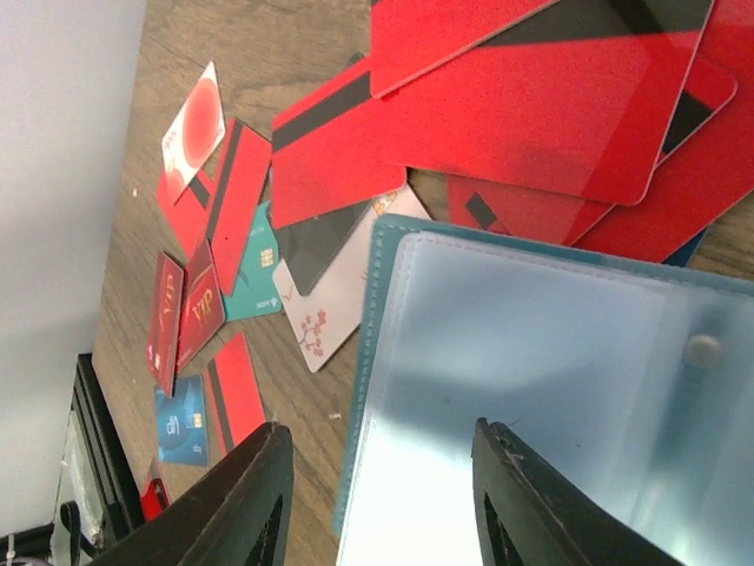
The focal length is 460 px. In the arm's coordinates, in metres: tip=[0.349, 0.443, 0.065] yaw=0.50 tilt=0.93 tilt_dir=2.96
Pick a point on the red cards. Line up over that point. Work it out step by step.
Red cards: pixel (187, 311)
Going straight down, the gripper lands at: (418, 439)
Offset right in the image ≈ -0.227 m
Offset up in the image ≈ 0.034 m
Image right, in the arm's axes = (cos(yaw), sin(yaw)) = (cos(0.50), sin(0.50)) = (0.878, 0.479)
Image up, in the arm's axes = (-sin(yaw), cos(yaw)) = (-0.479, 0.878)
Move = offset right * image right + offset up * image up = -0.227 * (0.878, 0.479) + 0.034 * (-0.479, 0.878) = (-0.216, -0.079) m
Target = tip + move = (0.349, 0.443) + (-0.216, -0.079) = (0.133, 0.364) m
Distance to move = sqrt((-0.216)^2 + (-0.079)^2) = 0.230 m
Already lined up (within 0.02 m)? 0.230 >= 0.02, so no
